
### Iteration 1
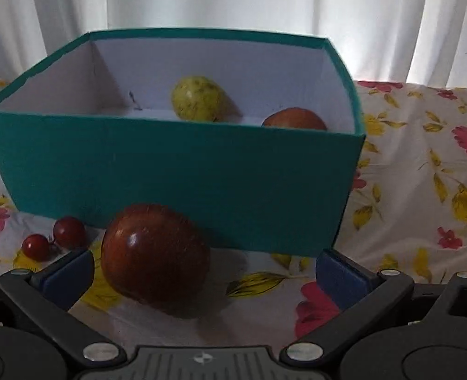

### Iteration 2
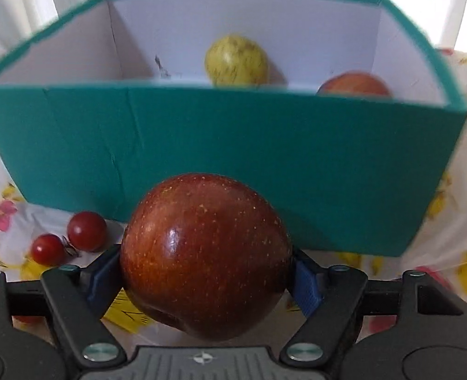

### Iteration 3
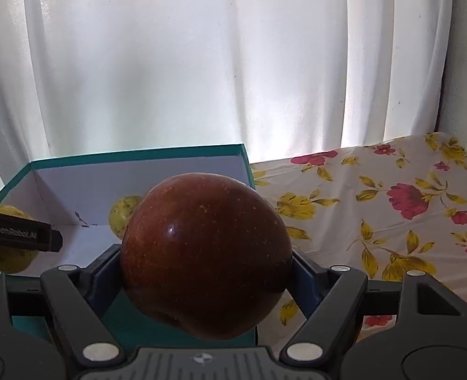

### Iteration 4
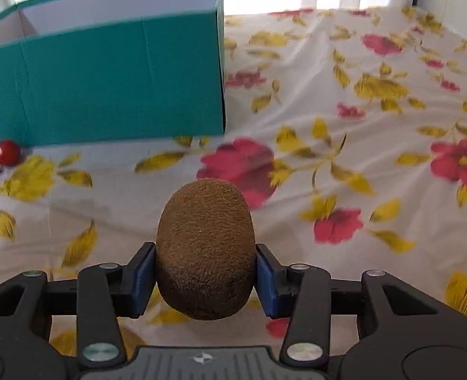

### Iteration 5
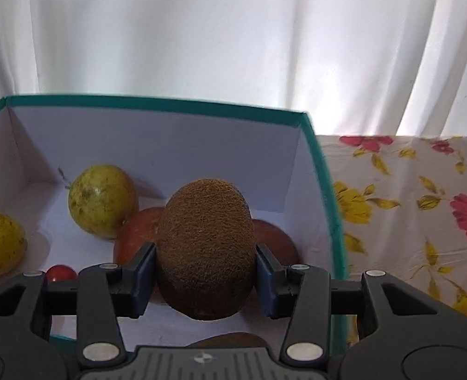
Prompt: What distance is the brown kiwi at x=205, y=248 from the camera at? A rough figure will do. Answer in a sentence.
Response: That's 11cm.

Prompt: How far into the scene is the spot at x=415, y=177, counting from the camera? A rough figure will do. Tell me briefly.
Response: Maybe 40cm.

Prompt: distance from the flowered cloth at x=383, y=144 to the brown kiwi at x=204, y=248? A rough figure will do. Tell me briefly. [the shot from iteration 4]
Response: Around 23cm.

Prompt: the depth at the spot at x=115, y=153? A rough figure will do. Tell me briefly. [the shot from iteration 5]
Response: Roughly 31cm from the viewpoint.

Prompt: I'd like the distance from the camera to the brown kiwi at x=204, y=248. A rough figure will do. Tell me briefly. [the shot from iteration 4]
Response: 11cm from the camera.

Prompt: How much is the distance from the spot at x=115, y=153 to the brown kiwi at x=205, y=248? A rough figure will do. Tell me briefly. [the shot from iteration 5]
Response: approx 23cm

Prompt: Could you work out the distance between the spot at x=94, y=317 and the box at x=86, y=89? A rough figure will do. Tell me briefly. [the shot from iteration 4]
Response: Around 23cm, point to point.

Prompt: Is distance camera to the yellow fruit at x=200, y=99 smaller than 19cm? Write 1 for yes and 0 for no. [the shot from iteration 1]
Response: 0

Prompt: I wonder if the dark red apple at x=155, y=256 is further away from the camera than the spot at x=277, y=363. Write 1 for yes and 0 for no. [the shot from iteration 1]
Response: 1

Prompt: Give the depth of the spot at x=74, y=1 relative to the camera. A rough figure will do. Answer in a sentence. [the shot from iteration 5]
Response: The spot at x=74, y=1 sits about 31cm away.

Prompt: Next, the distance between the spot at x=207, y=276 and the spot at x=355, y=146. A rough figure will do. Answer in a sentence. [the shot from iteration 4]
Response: I'd say 22cm.

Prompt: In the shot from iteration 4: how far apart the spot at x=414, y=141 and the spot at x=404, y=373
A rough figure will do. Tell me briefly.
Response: 28cm

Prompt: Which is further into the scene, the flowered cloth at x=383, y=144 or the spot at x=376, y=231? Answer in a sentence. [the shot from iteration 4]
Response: That would be the flowered cloth at x=383, y=144.

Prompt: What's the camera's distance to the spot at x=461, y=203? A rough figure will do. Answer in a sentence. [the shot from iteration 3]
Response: The camera is 44cm from the spot at x=461, y=203.

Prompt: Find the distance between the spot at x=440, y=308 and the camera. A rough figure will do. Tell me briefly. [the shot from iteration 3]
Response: 7cm from the camera.

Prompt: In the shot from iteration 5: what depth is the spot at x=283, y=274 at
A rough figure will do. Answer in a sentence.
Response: That's 10cm.

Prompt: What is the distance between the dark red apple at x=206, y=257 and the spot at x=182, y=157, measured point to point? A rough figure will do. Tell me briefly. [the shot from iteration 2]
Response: Somewhere around 9cm.

